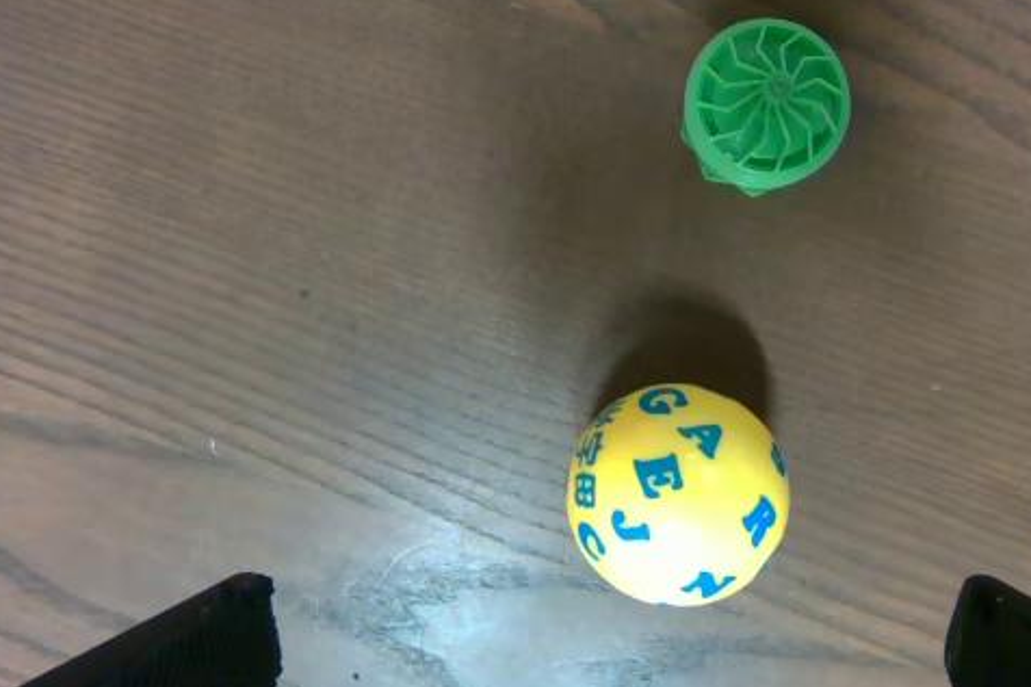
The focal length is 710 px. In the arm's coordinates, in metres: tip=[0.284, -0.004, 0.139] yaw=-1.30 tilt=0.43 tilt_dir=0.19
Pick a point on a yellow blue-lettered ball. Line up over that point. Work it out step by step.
Yellow blue-lettered ball: at (676, 471)
Going straight down, the gripper lands at: (585, 478)
Gap right in the picture ~ 0.023 m
Gap up in the picture ~ 0.004 m
Picture right, in the arm's axes = (cos(yaw), sin(yaw)) = (cos(-1.30), sin(-1.30)) = (0.267, -0.964)
Picture up, in the arm's axes = (-sin(yaw), cos(yaw)) = (0.964, 0.267)
Move = gap right * picture right + gap up * picture up = 0.023 * (0.267, -0.964) + 0.004 * (0.964, 0.267) = (0.010, -0.021) m
Goal = tip + move = (0.284, -0.004) + (0.010, -0.021) = (0.294, -0.025) m
Distance to move = sqrt(0.010**2 + (-0.021)**2) = 0.023 m
Lined up before the move (within 0.02 m)? 0.023 >= 0.02, so no
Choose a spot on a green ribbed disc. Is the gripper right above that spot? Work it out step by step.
Green ribbed disc: at (767, 107)
Going straight down, the gripper lands at: (585, 478)
Gap right in the picture ~ 0.056 m
Gap up in the picture ~ 0.111 m
Picture right, in the arm's axes = (cos(yaw), sin(yaw)) = (cos(-1.30), sin(-1.30)) = (0.267, -0.964)
Picture up, in the arm's axes = (-sin(yaw), cos(yaw)) = (0.964, 0.267)
Move = gap right * picture right + gap up * picture up = 0.056 * (0.267, -0.964) + 0.111 * (0.964, 0.267) = (0.122, -0.024) m
Goal = tip + move = (0.284, -0.004) + (0.122, -0.024) = (0.406, -0.028) m
Distance to move = sqrt(0.122**2 + (-0.024)**2) = 0.124 m
Lined up (within 0.02 m)? 0.124 >= 0.02, so no
